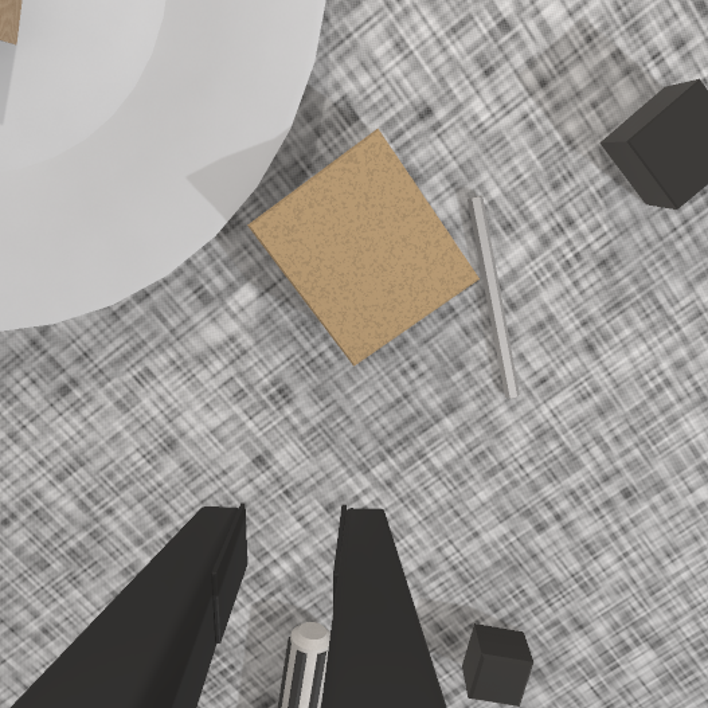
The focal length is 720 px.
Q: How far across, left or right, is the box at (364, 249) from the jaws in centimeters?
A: right by 0.9 centimetres
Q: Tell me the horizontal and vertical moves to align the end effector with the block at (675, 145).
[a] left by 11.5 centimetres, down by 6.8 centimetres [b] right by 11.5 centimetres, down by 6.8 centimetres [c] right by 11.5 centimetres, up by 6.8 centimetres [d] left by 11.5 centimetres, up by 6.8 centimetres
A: [c] right by 11.5 centimetres, up by 6.8 centimetres
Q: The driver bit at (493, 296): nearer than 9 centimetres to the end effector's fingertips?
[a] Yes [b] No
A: [b] No
